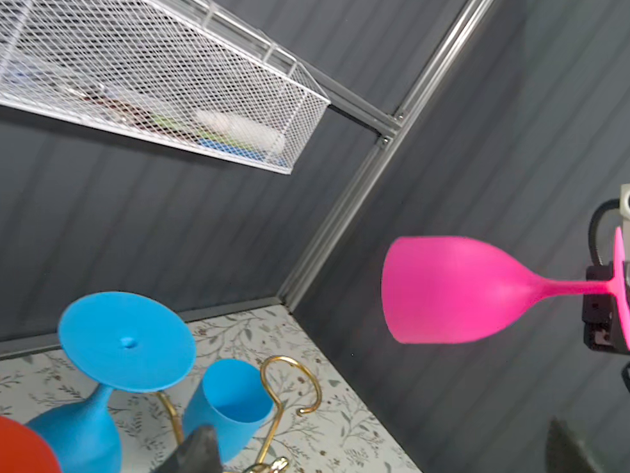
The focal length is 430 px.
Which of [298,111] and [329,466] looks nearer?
[298,111]

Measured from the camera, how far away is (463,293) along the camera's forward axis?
303mm

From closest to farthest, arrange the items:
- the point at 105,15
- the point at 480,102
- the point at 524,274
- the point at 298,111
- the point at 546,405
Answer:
the point at 524,274
the point at 105,15
the point at 298,111
the point at 546,405
the point at 480,102

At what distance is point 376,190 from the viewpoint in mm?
956

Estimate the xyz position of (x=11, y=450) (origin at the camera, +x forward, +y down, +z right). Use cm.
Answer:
(20.6, 8.0, -12.0)

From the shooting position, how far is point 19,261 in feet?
1.90

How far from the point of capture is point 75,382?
0.62 m

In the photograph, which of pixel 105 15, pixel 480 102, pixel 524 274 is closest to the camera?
pixel 524 274

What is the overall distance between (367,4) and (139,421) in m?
0.64

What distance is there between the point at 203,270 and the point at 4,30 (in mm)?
556

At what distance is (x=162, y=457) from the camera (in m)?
0.60

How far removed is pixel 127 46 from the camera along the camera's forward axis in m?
0.35

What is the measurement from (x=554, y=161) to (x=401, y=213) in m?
0.33

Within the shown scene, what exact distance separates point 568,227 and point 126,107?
709 millimetres

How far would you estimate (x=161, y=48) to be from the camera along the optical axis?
0.36m

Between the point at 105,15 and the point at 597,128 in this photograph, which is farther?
the point at 597,128

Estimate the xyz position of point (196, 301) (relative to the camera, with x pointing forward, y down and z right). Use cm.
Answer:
(87.1, 11.0, -21.3)

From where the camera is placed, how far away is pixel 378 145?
93.0 centimetres

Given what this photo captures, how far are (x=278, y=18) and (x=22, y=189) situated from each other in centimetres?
34.6

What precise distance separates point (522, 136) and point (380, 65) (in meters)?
0.30

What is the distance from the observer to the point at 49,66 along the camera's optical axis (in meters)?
0.33

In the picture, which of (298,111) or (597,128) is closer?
(298,111)

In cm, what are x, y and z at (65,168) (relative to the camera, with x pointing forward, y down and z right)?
(53.5, -7.5, -27.4)
